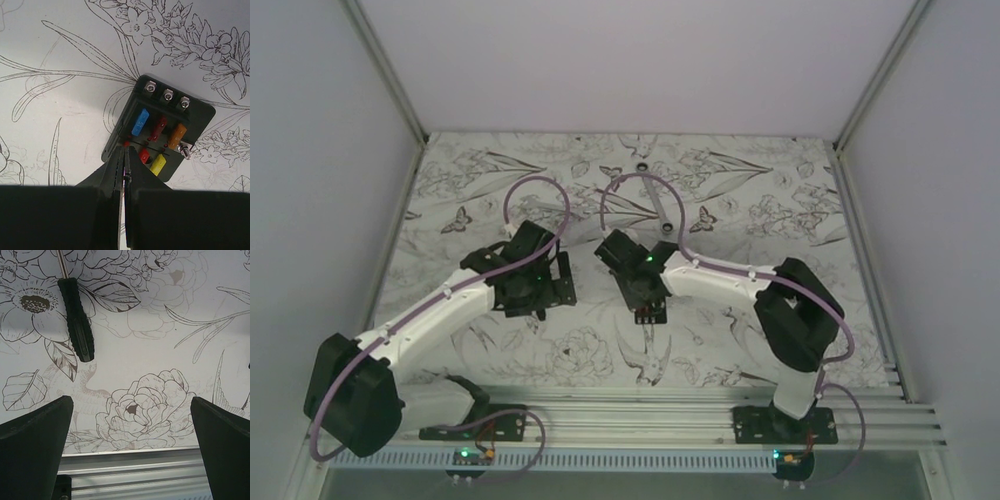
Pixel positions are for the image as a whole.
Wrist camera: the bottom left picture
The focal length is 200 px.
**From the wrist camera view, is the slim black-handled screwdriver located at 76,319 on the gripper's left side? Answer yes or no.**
Yes

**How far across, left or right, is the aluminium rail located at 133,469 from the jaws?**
With respect to the gripper tips, the lateral displacement of the aluminium rail located at 133,469 is 0.6 cm to the right.

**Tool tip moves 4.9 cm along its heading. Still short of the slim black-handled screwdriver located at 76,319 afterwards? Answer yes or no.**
Yes

